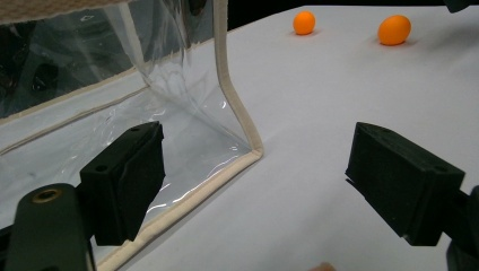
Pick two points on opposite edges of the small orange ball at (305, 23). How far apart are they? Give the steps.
Real span ~ 3.8 cm
Edge pixels: (293, 23), (314, 23)
Apparent span = 314 - 293 = 21 px
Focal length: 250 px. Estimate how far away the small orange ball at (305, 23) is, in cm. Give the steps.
Depth = focal length * real span / apparent span = 250 * 3.8 / 21 = 45.2 cm
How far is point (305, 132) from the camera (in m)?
0.231
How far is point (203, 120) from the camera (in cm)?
27.4
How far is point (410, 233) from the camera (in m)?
0.073
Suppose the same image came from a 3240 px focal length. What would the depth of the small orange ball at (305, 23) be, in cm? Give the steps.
Depth = focal length * real span / apparent span = 3240 * 3.8 / 21 = 586.3 cm
